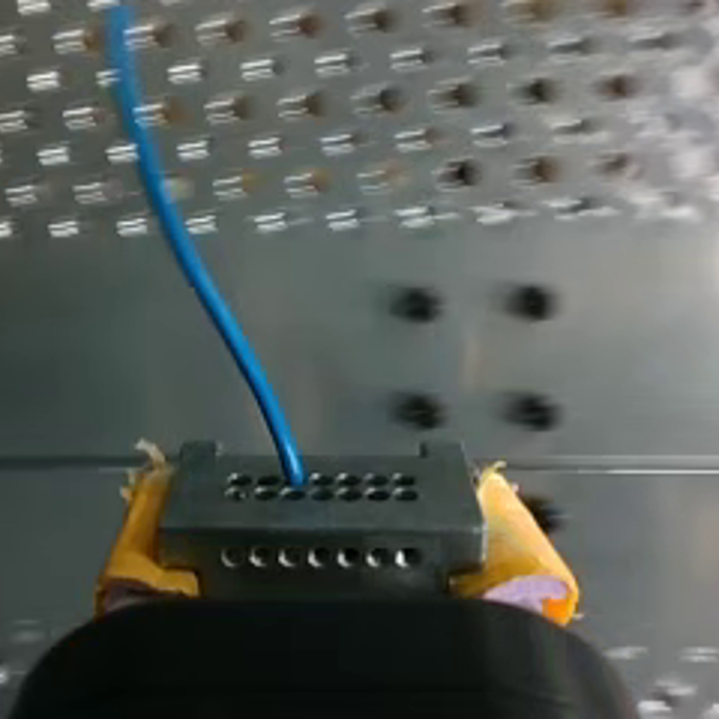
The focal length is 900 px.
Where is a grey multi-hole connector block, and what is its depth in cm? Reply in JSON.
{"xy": [369, 531], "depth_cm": 11.3}
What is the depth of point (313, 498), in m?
0.119
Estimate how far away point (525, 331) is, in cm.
24.4
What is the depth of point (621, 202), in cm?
23.5
